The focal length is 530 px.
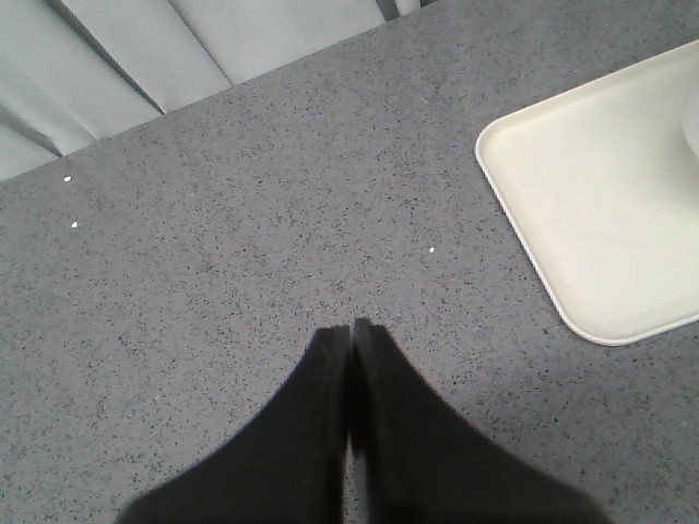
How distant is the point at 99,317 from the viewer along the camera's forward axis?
508 millimetres

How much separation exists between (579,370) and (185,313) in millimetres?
325

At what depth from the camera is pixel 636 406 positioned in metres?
0.34

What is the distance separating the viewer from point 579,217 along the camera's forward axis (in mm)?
415

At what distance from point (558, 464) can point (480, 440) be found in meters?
0.31

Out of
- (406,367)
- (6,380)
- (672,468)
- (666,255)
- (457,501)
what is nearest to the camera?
(457,501)

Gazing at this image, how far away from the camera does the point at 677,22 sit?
48.3 cm

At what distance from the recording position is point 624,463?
32.7 cm

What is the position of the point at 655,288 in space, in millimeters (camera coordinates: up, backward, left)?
(-35, -372, -210)

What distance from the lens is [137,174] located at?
59.6 cm

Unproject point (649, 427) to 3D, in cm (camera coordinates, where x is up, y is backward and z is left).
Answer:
(-11.7, -33.3, -18.4)

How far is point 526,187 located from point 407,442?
40.4 cm

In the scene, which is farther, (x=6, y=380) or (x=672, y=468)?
(x=6, y=380)

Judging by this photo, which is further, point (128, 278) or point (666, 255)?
point (128, 278)

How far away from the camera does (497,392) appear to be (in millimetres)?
369

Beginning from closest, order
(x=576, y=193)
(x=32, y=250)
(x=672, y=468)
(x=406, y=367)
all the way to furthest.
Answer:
(x=406, y=367) < (x=672, y=468) < (x=576, y=193) < (x=32, y=250)

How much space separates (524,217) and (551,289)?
68 millimetres

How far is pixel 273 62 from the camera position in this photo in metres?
0.62

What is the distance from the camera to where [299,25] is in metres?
0.59

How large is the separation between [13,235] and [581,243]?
0.58 meters

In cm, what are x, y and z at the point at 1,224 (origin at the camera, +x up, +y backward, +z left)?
(1.5, -62.0, 40.1)

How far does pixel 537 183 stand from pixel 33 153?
0.57m

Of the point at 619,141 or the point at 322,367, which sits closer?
the point at 322,367
